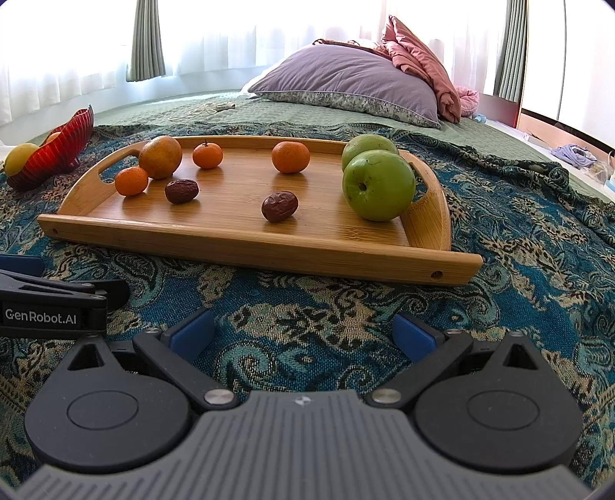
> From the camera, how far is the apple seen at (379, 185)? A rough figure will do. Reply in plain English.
The depth is 8 inches.
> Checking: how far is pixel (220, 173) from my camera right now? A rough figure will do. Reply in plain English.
It's roughly 12 inches from the lens.
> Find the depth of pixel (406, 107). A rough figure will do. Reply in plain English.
Pixel (406, 107) sits about 29 inches away.
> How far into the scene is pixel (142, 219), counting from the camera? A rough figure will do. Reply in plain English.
It's 9 inches away.
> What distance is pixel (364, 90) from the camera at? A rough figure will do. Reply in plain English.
The depth is 31 inches.
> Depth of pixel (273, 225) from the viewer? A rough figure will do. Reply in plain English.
It's 8 inches away.
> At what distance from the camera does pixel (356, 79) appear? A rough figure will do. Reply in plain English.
Looks like 31 inches.
